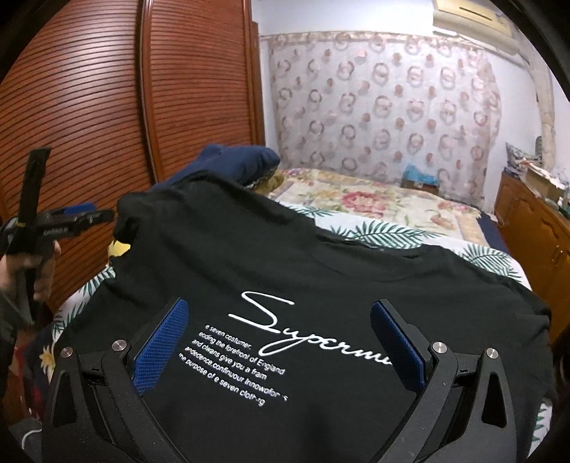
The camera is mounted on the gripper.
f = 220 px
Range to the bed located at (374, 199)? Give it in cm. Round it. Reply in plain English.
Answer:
Seen from the camera, the bed located at (374, 199) lies at a depth of 111 cm.
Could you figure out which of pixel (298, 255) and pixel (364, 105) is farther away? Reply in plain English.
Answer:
In terms of distance to the camera, between pixel (298, 255) and pixel (364, 105) the larger belongs to pixel (364, 105).
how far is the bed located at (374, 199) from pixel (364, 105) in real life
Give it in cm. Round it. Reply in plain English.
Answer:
In the real scene, pixel (364, 105) and the bed located at (374, 199) are separated by 110 cm, point to point.
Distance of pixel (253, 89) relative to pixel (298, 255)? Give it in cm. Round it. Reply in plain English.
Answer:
A string stretched from pixel (298, 255) to pixel (253, 89) would measure 124 cm.
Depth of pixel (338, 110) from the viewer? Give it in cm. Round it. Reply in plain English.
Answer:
From the lens, pixel (338, 110) is about 173 cm away.
